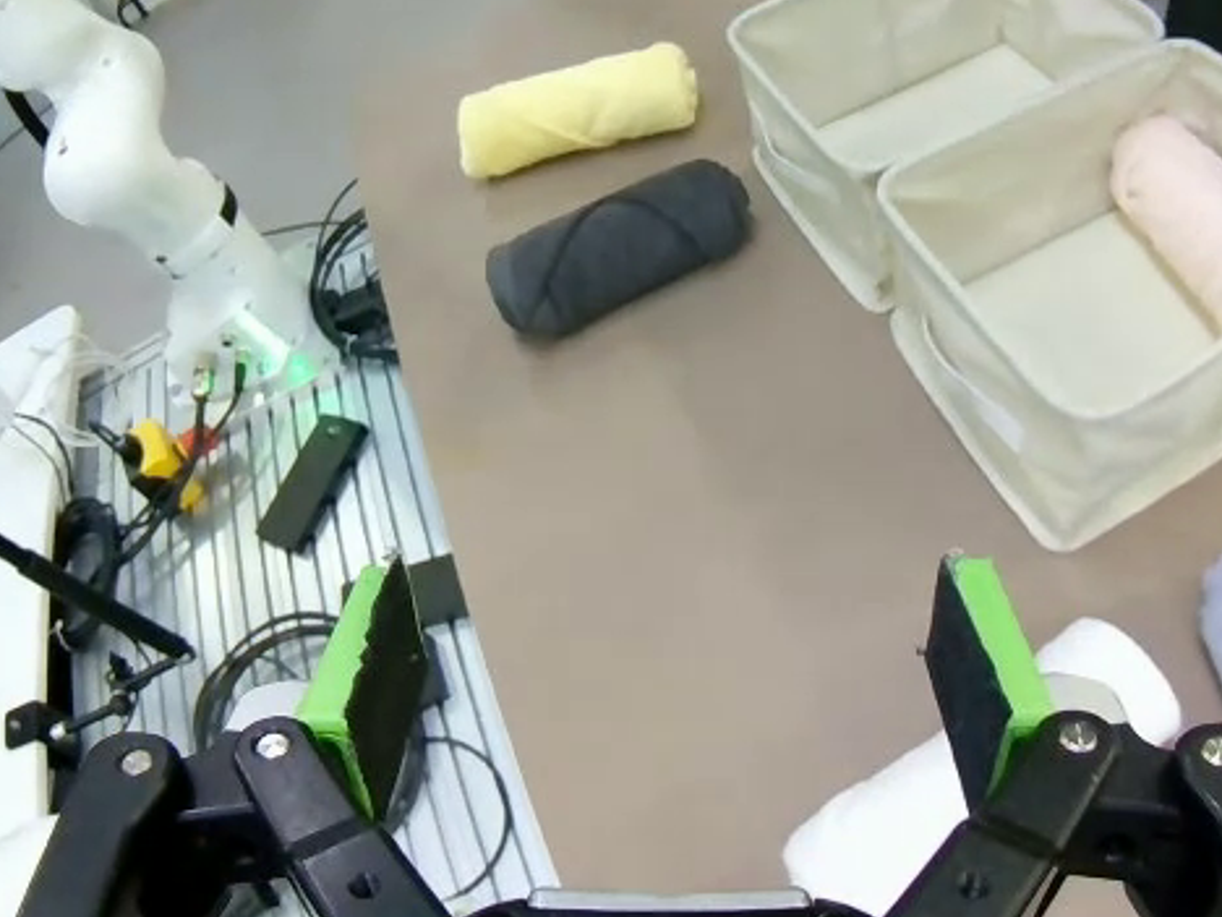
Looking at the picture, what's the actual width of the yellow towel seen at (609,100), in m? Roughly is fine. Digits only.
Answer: 0.08
